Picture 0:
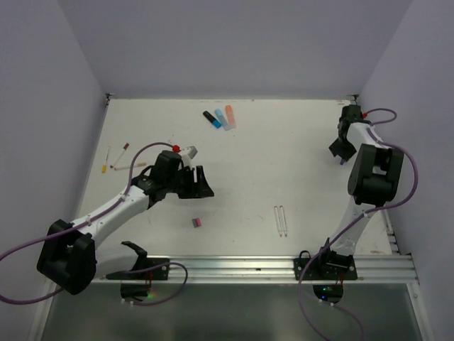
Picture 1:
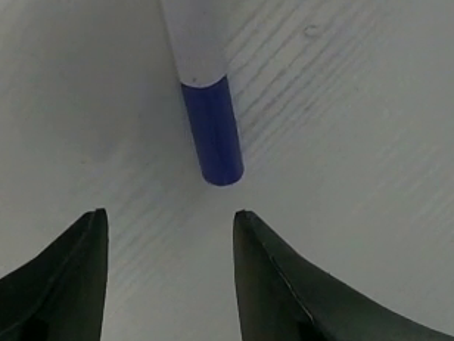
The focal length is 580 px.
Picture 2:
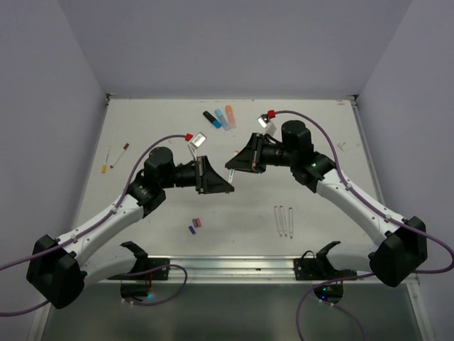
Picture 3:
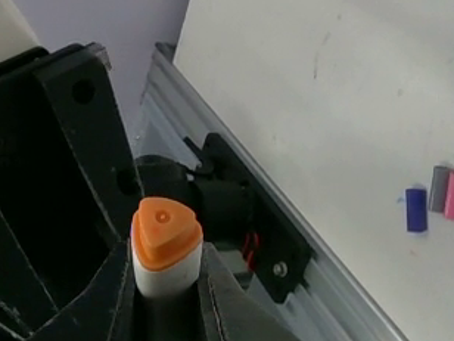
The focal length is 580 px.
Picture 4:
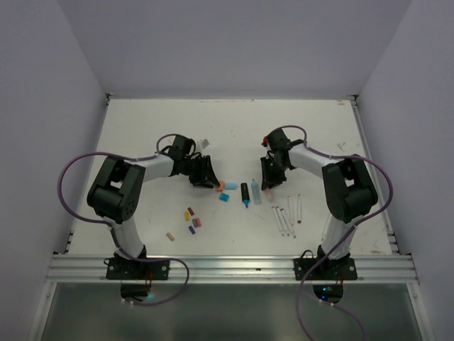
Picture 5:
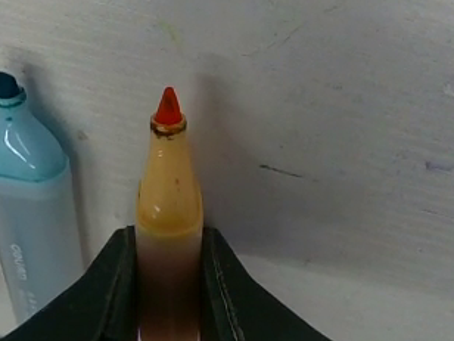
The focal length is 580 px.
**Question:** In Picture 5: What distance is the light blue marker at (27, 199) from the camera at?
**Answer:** 138 mm

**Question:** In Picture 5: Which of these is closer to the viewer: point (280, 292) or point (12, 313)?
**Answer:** Point (280, 292)

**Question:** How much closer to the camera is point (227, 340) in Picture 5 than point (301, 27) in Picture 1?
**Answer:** 73 mm

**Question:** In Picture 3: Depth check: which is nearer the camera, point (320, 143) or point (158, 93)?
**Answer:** Point (320, 143)

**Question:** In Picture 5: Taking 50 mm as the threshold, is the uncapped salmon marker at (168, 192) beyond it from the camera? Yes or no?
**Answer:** Yes

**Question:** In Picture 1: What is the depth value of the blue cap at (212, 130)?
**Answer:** 159 mm

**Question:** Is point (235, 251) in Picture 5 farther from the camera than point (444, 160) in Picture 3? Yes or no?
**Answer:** No

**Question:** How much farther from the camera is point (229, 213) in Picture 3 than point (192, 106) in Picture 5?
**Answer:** 436 mm

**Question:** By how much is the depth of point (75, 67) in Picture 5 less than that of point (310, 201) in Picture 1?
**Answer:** 56 mm

